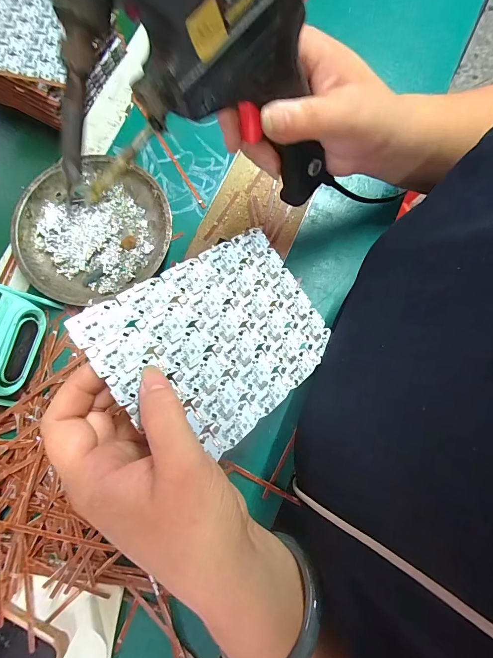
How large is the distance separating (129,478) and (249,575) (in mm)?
73

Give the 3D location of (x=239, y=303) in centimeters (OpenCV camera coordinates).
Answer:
(-0.5, -1.7, 22.2)

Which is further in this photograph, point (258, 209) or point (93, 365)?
point (258, 209)

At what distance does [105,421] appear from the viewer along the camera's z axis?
0.185 metres

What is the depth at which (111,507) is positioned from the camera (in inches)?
5.74

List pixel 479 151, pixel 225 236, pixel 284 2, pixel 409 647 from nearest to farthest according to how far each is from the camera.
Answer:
1. pixel 409 647
2. pixel 284 2
3. pixel 479 151
4. pixel 225 236

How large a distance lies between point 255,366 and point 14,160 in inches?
18.15

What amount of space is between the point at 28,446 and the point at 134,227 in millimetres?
216

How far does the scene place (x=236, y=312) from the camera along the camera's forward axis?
219 millimetres

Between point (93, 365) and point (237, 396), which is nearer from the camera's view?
point (93, 365)

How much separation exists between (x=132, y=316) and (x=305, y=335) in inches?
4.62

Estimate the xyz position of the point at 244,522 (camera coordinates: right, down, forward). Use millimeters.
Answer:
(-1, 95, 166)

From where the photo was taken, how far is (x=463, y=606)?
0.406 feet

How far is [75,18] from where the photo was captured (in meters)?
0.116

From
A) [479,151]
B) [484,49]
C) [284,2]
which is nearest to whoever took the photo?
[284,2]

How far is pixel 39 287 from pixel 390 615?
0.335m

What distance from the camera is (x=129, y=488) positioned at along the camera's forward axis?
14.9 cm

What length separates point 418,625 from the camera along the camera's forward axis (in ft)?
0.447

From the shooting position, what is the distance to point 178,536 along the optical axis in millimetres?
139

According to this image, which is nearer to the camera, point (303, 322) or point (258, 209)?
point (303, 322)

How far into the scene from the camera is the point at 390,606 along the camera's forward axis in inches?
5.66

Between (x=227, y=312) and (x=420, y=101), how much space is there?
0.660 ft

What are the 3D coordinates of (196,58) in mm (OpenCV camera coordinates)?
(-21, -115, 145)
